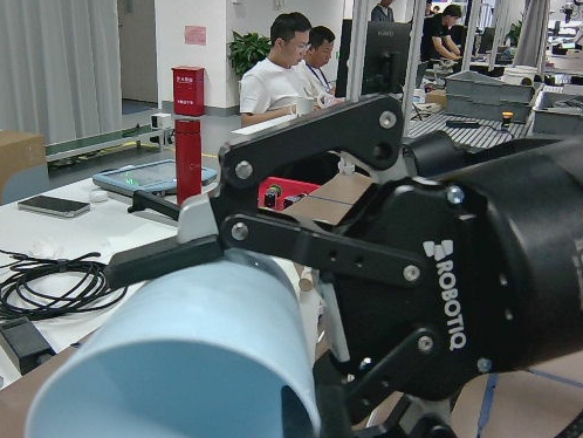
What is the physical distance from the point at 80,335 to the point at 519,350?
0.775m

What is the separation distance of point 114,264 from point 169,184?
1301 mm

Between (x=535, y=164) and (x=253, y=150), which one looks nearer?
(x=253, y=150)

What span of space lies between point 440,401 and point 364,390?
1.61 inches

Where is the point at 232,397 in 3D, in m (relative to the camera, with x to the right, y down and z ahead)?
(-0.021, 0.064, 0.192)

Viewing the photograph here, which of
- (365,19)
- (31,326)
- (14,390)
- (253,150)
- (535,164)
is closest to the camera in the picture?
(253,150)

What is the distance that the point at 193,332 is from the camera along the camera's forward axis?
132mm

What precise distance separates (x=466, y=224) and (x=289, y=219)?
58 mm

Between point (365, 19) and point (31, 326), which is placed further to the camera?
point (365, 19)

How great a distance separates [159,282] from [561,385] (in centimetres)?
63.5

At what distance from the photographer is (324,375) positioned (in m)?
0.208

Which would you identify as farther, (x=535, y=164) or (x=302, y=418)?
(x=535, y=164)

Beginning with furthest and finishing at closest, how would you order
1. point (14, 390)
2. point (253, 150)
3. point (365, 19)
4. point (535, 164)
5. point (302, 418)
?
1. point (365, 19)
2. point (14, 390)
3. point (535, 164)
4. point (253, 150)
5. point (302, 418)

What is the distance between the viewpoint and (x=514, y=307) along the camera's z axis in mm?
171

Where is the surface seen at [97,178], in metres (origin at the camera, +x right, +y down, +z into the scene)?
(-0.528, -0.110, 1.469)

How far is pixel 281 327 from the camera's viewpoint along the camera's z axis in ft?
0.520

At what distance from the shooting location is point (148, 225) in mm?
1252

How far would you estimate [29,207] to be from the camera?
4.270 feet

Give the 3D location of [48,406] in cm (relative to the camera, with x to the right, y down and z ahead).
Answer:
(-6.7, 5.2, 14.8)

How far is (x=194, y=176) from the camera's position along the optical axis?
1350 millimetres

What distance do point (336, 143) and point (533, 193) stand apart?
0.065m

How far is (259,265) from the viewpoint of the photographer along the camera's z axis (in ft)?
0.636

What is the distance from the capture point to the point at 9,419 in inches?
21.41
